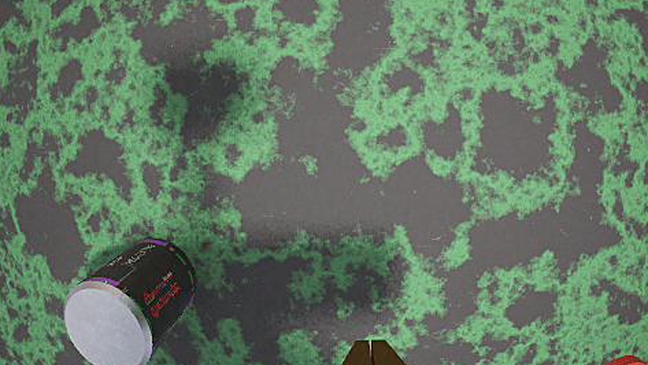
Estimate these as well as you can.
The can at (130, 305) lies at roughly 25.4 cm from the camera.
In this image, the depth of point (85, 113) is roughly 34.4 cm.
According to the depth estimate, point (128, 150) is 34.8 cm from the camera.
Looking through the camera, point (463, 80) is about 32.7 cm away.
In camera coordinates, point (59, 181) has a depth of 35.5 cm.
